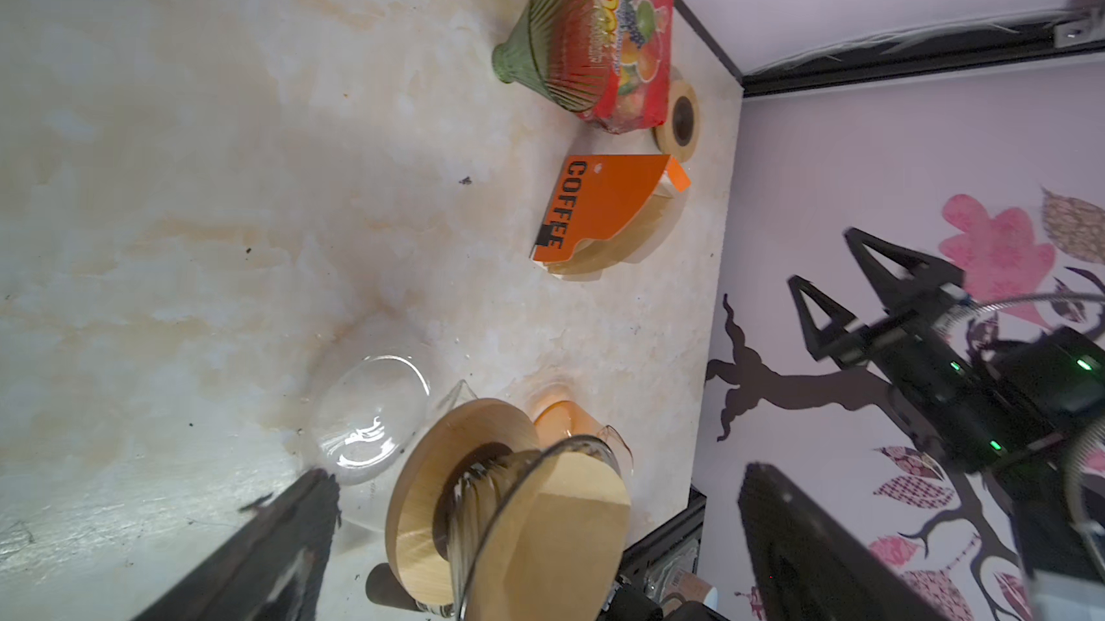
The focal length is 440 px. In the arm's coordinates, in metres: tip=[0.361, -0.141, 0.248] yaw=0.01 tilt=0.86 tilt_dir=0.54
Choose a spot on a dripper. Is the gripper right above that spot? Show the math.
Dripper: pixel (440, 485)
Where the gripper would land: (248, 318)
Offset right in the image ≈ 0.053 m
Offset up in the image ≈ -0.071 m
Image right, in the arm's axes = (cos(yaw), sin(yaw)) = (cos(0.01), sin(0.01)) = (1.000, 0.010)
Image up, in the arm's axes = (-sin(yaw), cos(yaw)) = (-0.010, 1.000)
Move = offset right × image right + offset up × image up = 0.053 × (1.000, 0.010) + (-0.071) × (-0.010, 1.000) = (0.054, -0.070) m
Goal = tip + move = (0.361, -0.141) + (0.054, -0.070) = (0.415, -0.211) m
Distance to move = √(0.054² + (-0.070)²) = 0.088 m
Lined up (within 0.02 m)? 0.088 ≥ 0.02, so no
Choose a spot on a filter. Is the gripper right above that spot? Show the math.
Filter: pixel (553, 550)
Where the gripper would land: (248, 318)
Offset right in the image ≈ 0.101 m
Offset up in the image ≈ -0.111 m
Image right, in the arm's axes = (cos(yaw), sin(yaw)) = (cos(0.01), sin(0.01)) = (1.000, 0.010)
Image up, in the arm's axes = (-sin(yaw), cos(yaw)) = (-0.010, 1.000)
Move = offset right × image right + offset up × image up = 0.101 × (1.000, 0.010) + (-0.111) × (-0.010, 1.000) = (0.102, -0.110) m
Goal = tip + move = (0.361, -0.141) + (0.102, -0.110) = (0.463, -0.251) m
Distance to move = √(0.102² + (-0.110)²) = 0.150 m
Lined up (within 0.02 m)? 0.150 ≥ 0.02, so no
